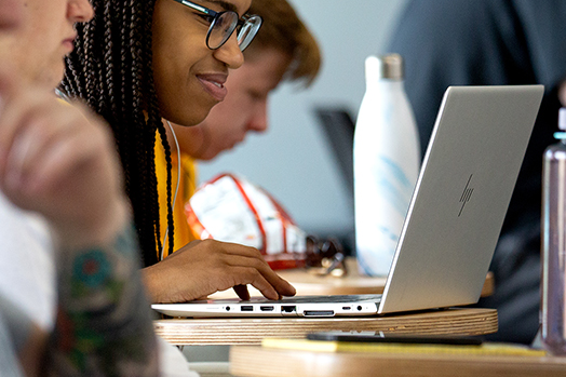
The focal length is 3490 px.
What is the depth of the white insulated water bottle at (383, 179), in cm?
362.2
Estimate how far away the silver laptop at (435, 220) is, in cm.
323.8
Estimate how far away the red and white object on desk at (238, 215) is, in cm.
385.8
